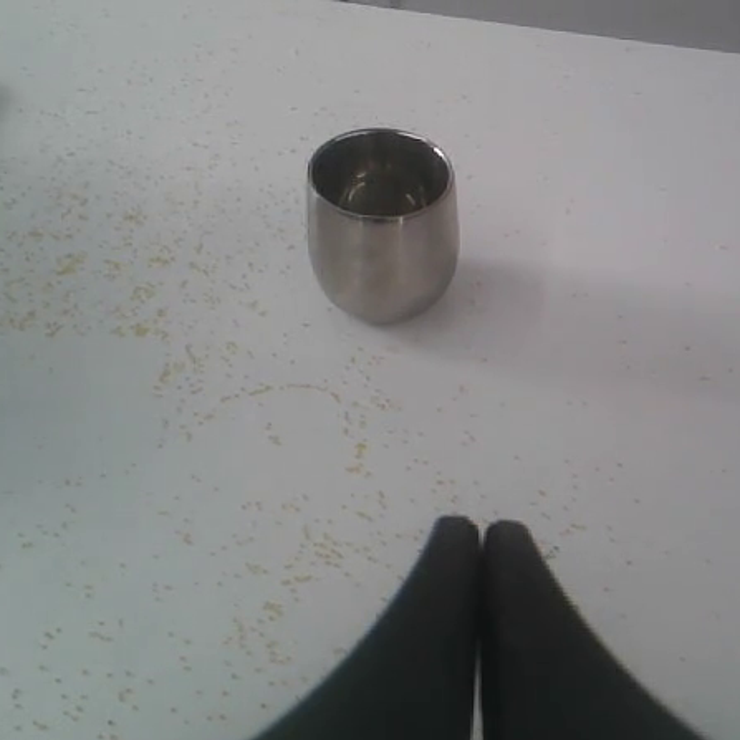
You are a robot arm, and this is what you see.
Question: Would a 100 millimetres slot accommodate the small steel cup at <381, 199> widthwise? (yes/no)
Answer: yes

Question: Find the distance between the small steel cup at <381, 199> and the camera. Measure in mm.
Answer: It's about 407 millimetres away.

